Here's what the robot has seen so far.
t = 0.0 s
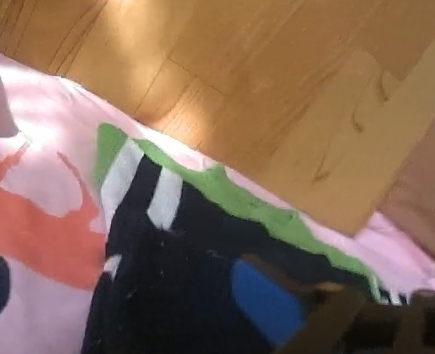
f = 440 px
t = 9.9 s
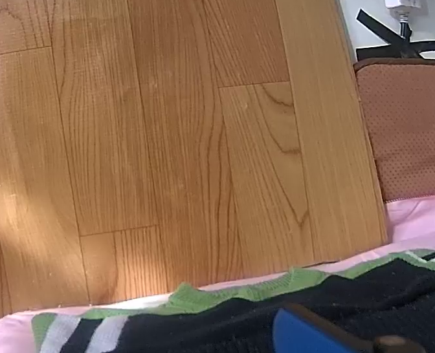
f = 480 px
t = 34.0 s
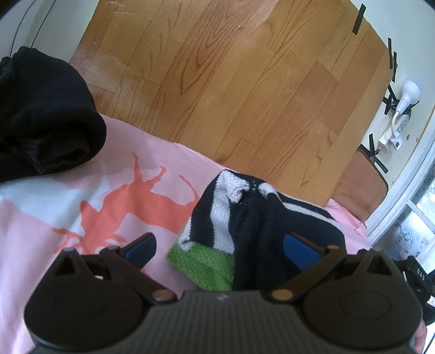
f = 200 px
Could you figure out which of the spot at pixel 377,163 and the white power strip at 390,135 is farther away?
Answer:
The spot at pixel 377,163 is farther.
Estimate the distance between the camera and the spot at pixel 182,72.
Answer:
Roughly 0.364 m from the viewpoint.
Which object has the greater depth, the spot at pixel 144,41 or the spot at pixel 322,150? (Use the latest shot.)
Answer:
The spot at pixel 322,150, it's more distant.
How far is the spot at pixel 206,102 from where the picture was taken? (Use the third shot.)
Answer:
0.404 m.
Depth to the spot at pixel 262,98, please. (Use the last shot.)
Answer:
About 0.412 m from the camera.
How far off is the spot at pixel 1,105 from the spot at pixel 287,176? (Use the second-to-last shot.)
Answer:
Approximately 0.338 m.
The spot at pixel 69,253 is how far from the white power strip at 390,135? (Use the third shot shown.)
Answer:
I get 0.748 m.
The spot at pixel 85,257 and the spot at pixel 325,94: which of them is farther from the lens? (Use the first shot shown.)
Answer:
The spot at pixel 325,94 is further away.
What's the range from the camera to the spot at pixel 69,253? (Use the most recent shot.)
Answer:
Maybe 0.071 m.
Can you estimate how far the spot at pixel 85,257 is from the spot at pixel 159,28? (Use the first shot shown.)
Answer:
That's roughly 0.273 m.
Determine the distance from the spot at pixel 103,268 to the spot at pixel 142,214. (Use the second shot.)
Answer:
I'd say 0.075 m.
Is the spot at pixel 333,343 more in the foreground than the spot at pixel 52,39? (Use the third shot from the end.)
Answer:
yes
